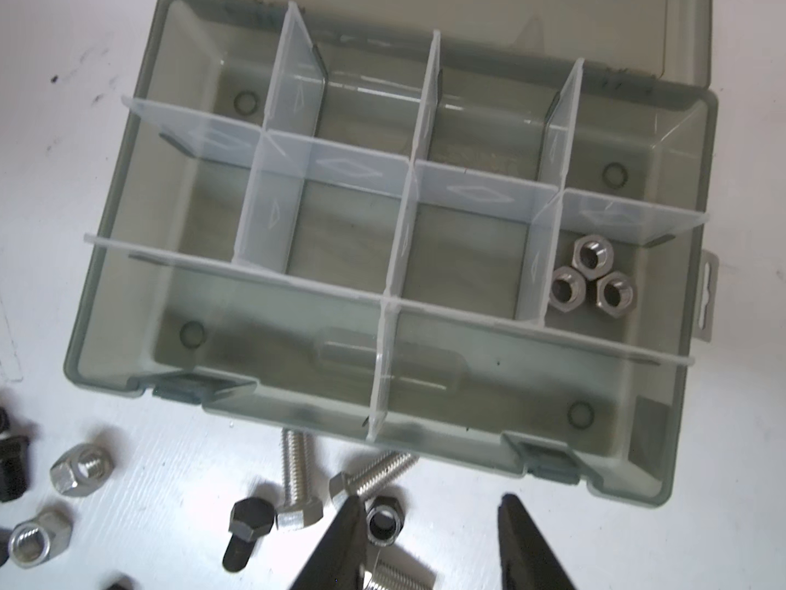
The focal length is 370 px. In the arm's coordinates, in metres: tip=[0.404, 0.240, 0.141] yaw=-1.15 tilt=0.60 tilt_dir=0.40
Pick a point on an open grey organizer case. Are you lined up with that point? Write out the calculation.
Open grey organizer case: pixel (105, 304)
Going straight down, the gripper lands at: (423, 450)
Gap right in the picture ~ -0.167 m
Gap up in the picture ~ 0.066 m
Picture right, in the arm's axes = (cos(yaw), sin(yaw)) = (cos(-1.15), sin(-1.15)) = (0.408, -0.913)
Picture up, in the arm's axes = (-sin(yaw), cos(yaw)) = (0.913, 0.408)
Move = gap right * picture right + gap up * picture up = -0.167 * (0.408, -0.913) + 0.066 * (0.913, 0.408) = (-0.008, 0.179) m
Target = tip + move = (0.404, 0.240) + (-0.008, 0.179) = (0.396, 0.419) m
Length of the move = sqrt((-0.008)**2 + 0.179**2) = 0.179 m
Lined up (within 0.02 m)? 0.179 >= 0.02, so no
